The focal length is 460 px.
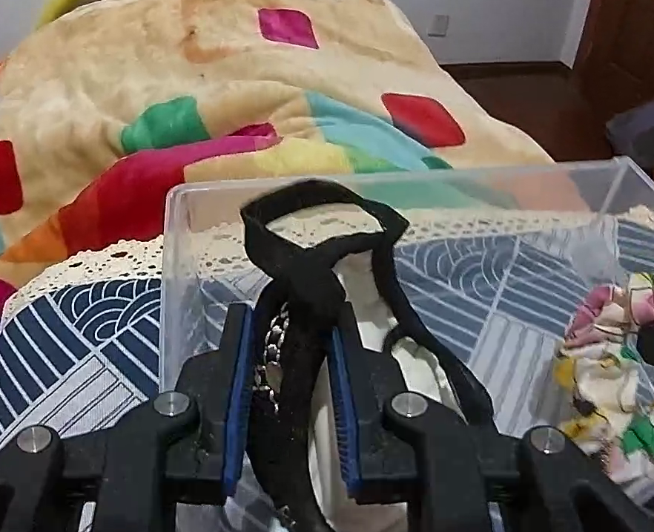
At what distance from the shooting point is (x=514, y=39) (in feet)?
5.869

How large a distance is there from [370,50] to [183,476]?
0.670 meters

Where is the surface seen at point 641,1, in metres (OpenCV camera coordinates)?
(1.410, -1.068, 1.377)

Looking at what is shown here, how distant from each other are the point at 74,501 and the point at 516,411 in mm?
189

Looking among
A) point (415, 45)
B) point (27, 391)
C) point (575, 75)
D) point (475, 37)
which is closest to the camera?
point (27, 391)

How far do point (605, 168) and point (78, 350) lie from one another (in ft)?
0.968

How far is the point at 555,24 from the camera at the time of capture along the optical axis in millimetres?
1799

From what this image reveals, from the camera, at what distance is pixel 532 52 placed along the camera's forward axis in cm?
188.7

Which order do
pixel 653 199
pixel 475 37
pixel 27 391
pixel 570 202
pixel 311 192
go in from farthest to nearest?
1. pixel 475 37
2. pixel 570 202
3. pixel 653 199
4. pixel 27 391
5. pixel 311 192

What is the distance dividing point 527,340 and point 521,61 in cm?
213.2

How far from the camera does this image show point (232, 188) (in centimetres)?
17.7

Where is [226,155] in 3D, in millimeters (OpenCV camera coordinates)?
(-74, -81, 323)

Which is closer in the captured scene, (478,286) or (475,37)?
(478,286)

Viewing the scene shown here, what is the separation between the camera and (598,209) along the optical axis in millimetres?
251

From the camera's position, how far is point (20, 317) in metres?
0.207

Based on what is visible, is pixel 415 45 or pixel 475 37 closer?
pixel 415 45

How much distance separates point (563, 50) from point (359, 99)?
6.759 ft

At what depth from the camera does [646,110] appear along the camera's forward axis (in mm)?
1365

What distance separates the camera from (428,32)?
5.282 feet

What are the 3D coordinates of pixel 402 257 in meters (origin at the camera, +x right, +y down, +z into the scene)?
(0.042, -0.004, 0.255)

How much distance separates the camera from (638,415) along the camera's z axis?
0.138 metres

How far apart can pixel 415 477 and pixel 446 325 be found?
0.540 ft

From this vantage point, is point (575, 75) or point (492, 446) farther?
point (575, 75)
